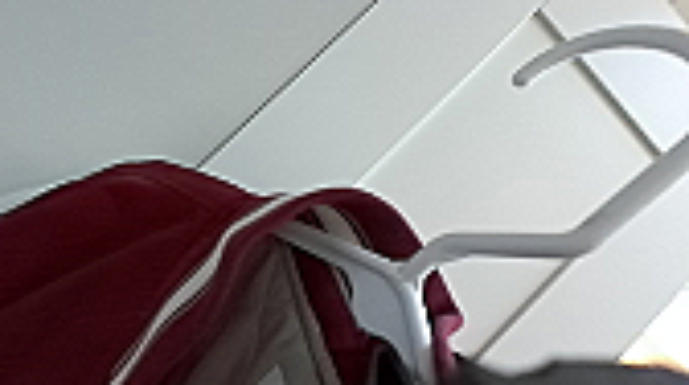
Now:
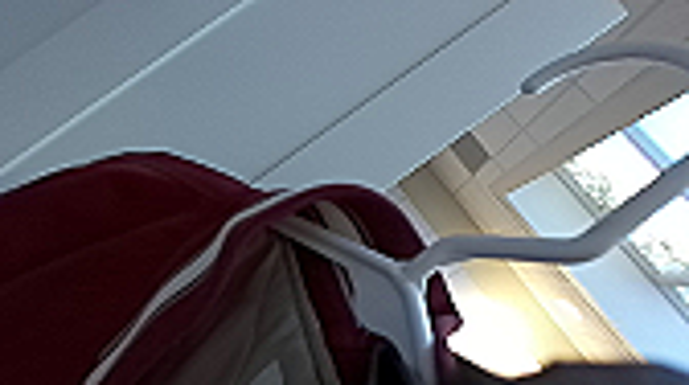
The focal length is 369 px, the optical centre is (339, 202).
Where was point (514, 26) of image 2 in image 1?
out of view
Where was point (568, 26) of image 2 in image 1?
out of view
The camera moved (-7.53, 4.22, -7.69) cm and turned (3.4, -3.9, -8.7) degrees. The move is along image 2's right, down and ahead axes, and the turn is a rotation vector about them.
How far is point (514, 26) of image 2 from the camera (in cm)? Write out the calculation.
In image 1: out of view, so can't triangulate
Depth by eye ≈ 43.0 cm
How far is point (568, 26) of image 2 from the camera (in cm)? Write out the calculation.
In image 1: out of view, so can't triangulate
Depth by eye ≈ 43.4 cm
